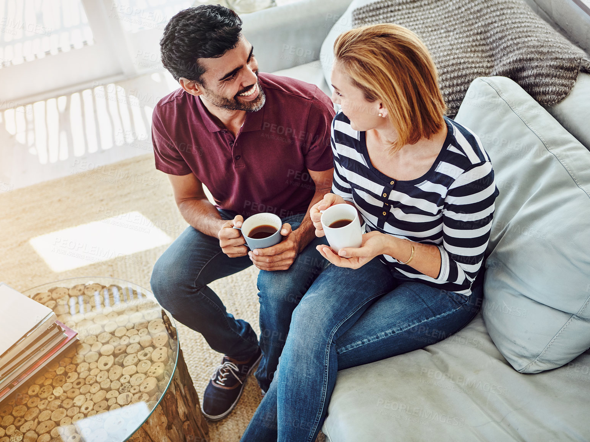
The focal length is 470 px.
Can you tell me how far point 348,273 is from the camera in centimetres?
127

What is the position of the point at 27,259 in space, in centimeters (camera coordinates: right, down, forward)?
(-126, 18, 217)

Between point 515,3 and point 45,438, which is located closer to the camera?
point 45,438

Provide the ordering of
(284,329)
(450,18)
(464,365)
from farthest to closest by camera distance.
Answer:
1. (450,18)
2. (284,329)
3. (464,365)

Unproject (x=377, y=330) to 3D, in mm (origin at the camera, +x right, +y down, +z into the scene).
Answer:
(207, 278, 1180)

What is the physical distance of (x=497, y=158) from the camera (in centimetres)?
124

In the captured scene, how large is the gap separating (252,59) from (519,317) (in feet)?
3.19

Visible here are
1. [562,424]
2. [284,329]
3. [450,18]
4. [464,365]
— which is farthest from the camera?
[450,18]

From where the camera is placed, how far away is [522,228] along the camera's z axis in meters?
1.11

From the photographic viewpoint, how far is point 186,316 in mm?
1476

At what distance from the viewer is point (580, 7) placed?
1.43 meters

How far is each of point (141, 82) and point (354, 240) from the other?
273 centimetres

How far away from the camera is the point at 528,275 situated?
108 cm

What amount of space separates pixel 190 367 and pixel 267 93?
101cm

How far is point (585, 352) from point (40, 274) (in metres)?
2.09

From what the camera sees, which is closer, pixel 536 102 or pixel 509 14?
pixel 536 102

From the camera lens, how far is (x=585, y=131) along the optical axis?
117cm

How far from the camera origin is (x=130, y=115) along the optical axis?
3.02 m

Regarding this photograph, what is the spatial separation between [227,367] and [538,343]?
98 cm

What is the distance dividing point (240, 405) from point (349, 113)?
1055 mm

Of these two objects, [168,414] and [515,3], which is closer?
[168,414]

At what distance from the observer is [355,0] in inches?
74.9

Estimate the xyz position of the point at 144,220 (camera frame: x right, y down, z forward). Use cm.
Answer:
(-74, 0, 228)
